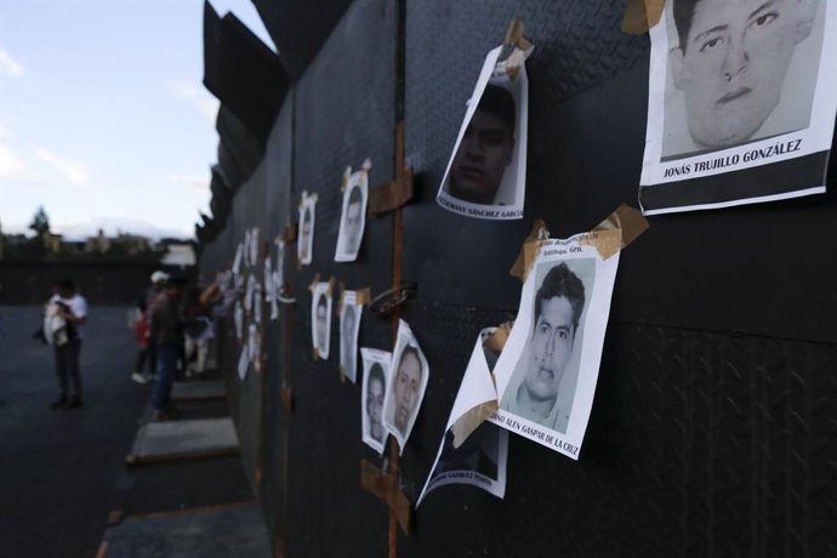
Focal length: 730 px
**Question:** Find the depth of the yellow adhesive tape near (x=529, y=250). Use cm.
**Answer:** 95.7 centimeters

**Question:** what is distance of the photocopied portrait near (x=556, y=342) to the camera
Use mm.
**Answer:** 891 millimeters

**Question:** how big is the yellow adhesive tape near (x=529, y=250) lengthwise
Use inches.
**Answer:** 3.2 inches

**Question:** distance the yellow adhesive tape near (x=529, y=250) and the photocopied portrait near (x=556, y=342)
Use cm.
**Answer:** 13.5 centimeters

